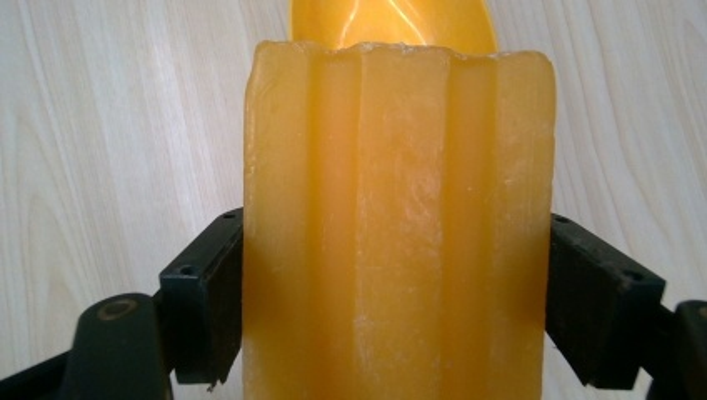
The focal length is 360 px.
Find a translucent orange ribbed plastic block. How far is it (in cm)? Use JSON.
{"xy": [399, 132], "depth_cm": 7.3}
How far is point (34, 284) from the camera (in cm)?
17.8
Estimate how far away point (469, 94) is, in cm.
7.4
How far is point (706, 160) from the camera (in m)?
0.193
